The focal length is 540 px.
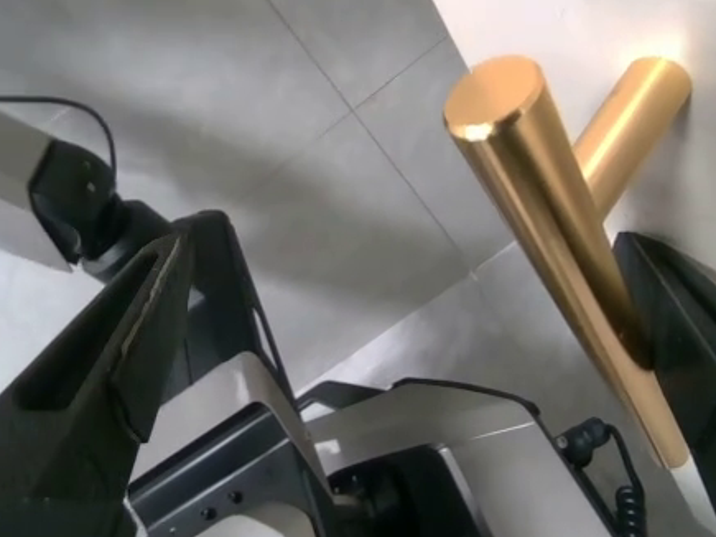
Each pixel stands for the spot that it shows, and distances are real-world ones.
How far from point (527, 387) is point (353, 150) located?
417 mm

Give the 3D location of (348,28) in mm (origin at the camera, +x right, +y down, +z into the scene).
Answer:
(-10, -252, 564)

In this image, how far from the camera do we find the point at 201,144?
0.642 meters

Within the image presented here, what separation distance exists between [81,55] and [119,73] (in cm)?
3.8

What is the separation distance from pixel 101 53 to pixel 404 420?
0.494m

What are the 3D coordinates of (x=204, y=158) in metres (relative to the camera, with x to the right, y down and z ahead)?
(-0.186, -0.133, 0.658)

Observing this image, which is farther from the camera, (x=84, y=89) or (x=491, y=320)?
(x=491, y=320)

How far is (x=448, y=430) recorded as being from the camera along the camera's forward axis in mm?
532

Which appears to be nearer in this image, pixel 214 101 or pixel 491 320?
pixel 214 101

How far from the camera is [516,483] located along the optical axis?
1.529 feet

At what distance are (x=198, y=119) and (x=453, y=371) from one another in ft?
1.753

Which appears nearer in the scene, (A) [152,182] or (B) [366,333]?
(A) [152,182]

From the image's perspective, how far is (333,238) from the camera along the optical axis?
2.553 ft

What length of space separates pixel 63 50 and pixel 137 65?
0.233ft

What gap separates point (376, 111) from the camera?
0.643 m

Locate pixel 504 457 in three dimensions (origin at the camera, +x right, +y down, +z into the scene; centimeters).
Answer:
(13.2, 17.0, 48.2)

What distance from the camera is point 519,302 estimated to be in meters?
0.841

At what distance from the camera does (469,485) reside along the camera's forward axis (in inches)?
19.34

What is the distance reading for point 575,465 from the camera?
45.5cm

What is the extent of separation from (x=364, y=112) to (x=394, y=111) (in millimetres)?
36

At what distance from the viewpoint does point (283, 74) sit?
1.942ft
